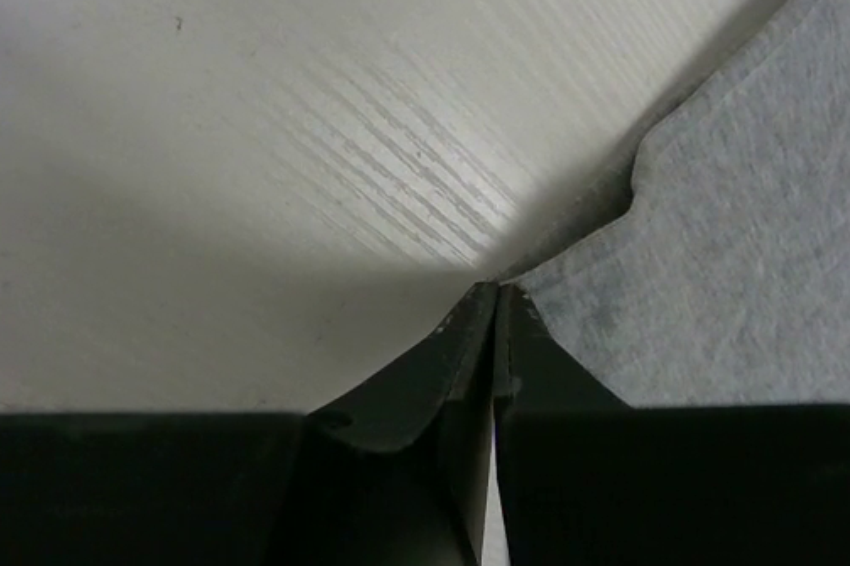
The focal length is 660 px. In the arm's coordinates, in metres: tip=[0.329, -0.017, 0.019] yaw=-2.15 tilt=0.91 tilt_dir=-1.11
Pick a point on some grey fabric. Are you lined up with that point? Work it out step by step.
Grey fabric: at (845, 223)
Where the gripper would land if it went straight down: (481, 293)
Error right in the picture ≈ 0.139 m
Error up in the picture ≈ 0.006 m
Picture right, in the arm's axes = (cos(yaw), sin(yaw)) = (cos(-2.15), sin(-2.15)) = (-0.547, -0.837)
Picture up, in the arm's axes = (-sin(yaw), cos(yaw)) = (0.837, -0.547)
Move = error right × picture right + error up × picture up = 0.139 × (-0.547, -0.837) + 0.006 × (0.837, -0.547) = (-0.071, -0.120) m
Goal = tip + move = (0.329, -0.017) + (-0.071, -0.120) = (0.258, -0.137) m
Length of the move = √((-0.071)² + (-0.120)²) = 0.139 m
Lined up (within 0.02 m)? 0.139 ≥ 0.02, so no
